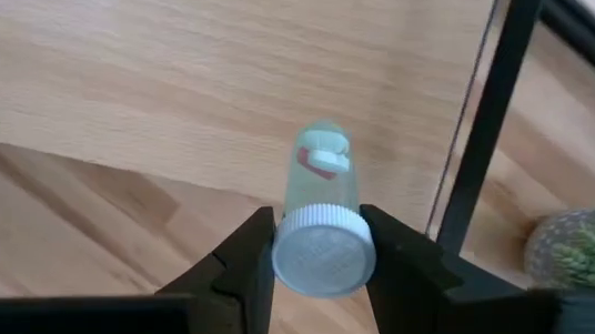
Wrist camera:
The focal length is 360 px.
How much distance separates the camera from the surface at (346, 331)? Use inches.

about 14.4 inches

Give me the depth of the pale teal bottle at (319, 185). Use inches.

about 4.0 inches

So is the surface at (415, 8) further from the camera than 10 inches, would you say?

no

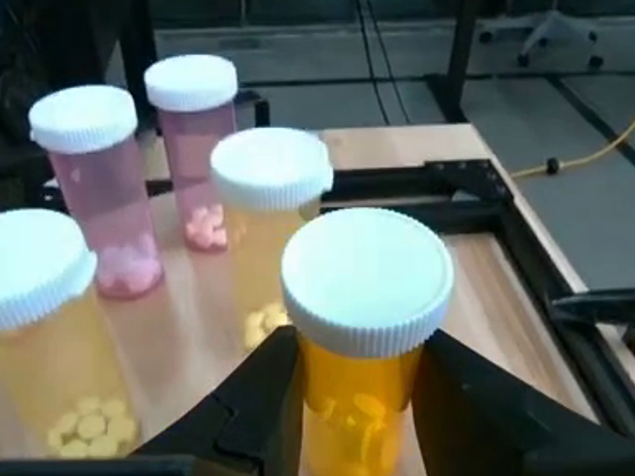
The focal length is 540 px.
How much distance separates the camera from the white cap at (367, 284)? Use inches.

about 3.2 inches

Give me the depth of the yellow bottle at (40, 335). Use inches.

about 3.7 inches

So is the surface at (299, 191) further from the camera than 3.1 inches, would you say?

yes

